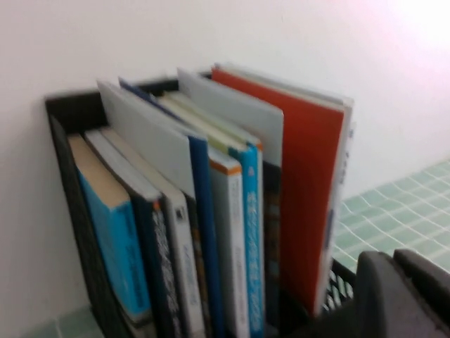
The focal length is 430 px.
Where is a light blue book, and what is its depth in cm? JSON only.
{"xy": [108, 200], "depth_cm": 36.8}
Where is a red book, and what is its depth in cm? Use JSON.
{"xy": [314, 124], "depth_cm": 40.9}
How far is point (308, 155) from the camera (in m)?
0.427
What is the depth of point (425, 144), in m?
0.962
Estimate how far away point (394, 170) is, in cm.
92.9
